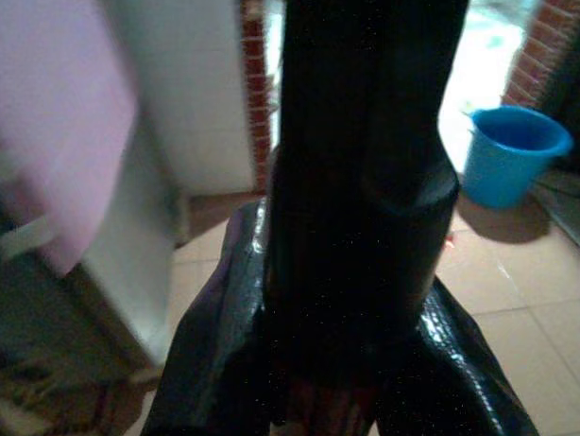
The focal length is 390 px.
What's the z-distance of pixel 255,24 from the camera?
roughly 93.5 cm
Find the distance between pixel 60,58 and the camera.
roughly 53.4 cm
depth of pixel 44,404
roughly 79.0 cm
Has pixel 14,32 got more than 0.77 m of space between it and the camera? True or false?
false
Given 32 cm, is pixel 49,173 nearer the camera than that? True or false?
false
